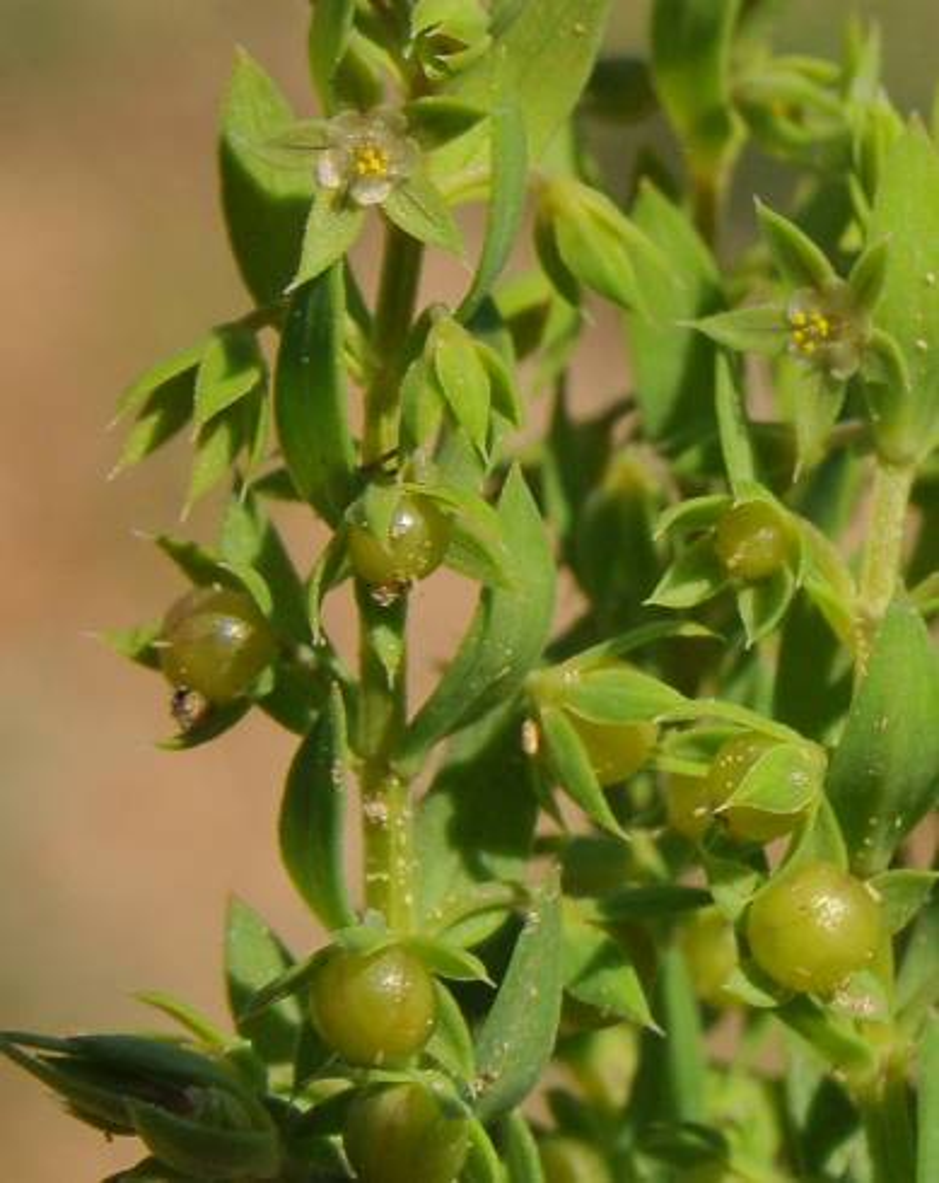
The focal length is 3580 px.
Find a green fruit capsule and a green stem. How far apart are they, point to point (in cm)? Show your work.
Green fruit capsule: pixel (814, 928), depth ~ 10.1 cm
Green stem: pixel (387, 616), depth ~ 10.2 cm
Offset across the image ~ 1.5 cm
Depth offset = 10.2 - 10.1 = 0.1 cm
Straight-line distance = sqrt(offset across the image**2 + depth offset**2) = sqrt(1.5**2 + 0.1**2) = 1.5 cm
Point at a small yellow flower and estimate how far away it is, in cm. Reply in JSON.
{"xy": [368, 155], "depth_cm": 10.0}
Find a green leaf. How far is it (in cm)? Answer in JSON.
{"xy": [493, 633], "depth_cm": 10.4}
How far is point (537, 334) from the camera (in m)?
0.128
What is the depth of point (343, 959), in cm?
10.0
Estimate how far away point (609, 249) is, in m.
0.112
